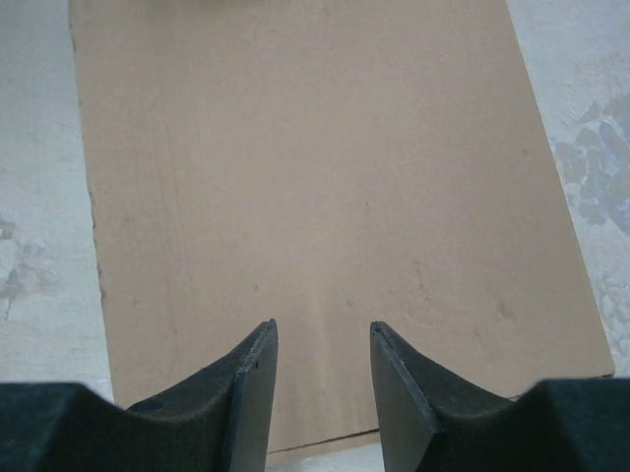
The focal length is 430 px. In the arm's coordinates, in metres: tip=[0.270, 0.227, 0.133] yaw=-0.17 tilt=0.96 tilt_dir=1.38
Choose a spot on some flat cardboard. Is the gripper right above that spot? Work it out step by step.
Flat cardboard: pixel (328, 187)
Where the gripper would land: (321, 313)
Gap right in the picture: about 0.003 m
Gap up in the picture: about 0.062 m
Picture right, in the arm's axes = (cos(yaw), sin(yaw)) = (cos(-0.17), sin(-0.17)) = (0.986, -0.169)
Picture up, in the arm's axes = (-sin(yaw), cos(yaw)) = (0.169, 0.986)
Move = gap right * picture right + gap up * picture up = 0.003 * (0.986, -0.169) + 0.062 * (0.169, 0.986) = (0.013, 0.061) m
Goal = tip + move = (0.270, 0.227) + (0.013, 0.061) = (0.283, 0.288) m
Length of the move = sqrt(0.013^2 + 0.061^2) = 0.062 m
Lined up (within 0.02 m)? 0.062 >= 0.02, so no
